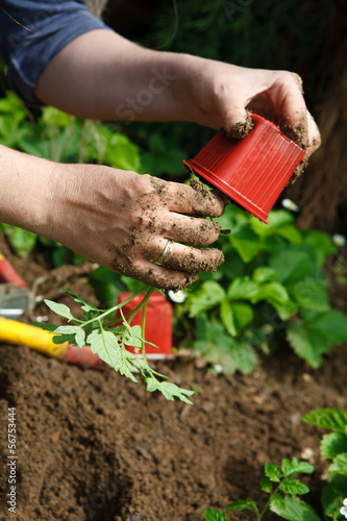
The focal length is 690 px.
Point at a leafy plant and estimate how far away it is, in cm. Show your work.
Position in the image: (114, 341)
Endpoints: (45, 300), (191, 395)
Span in the image = sqrt((191 - 45)^2 + (395 - 300)^2) = 174 px
Actual span ≈ 13.2 cm
Depth = focal length * actual span / span in the image = 690 * 13.2 / 174 = 52.3 cm
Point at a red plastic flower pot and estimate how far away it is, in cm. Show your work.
Position in the image: (250, 166)
Endpoints: (184, 164), (300, 160)
Span in the image = sqrt((300 - 184)^2 + (164 - 160)^2) = 116 px
Actual span ≈ 9.3 cm
Depth = focal length * actual span / span in the image = 690 * 9.3 / 116 = 55.3 cm
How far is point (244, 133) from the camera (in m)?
0.550
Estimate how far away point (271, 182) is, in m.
0.556
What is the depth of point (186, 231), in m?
0.511
